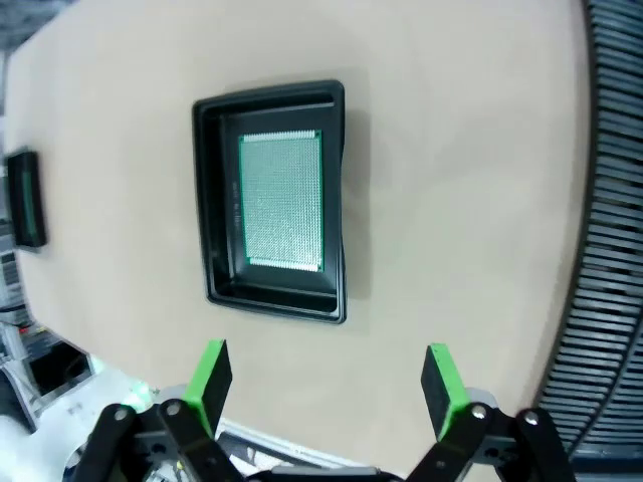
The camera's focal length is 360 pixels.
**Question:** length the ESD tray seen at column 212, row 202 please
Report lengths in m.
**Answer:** 0.189

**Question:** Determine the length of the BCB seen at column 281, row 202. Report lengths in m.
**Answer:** 0.121

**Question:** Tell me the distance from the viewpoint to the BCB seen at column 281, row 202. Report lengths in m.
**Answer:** 0.310

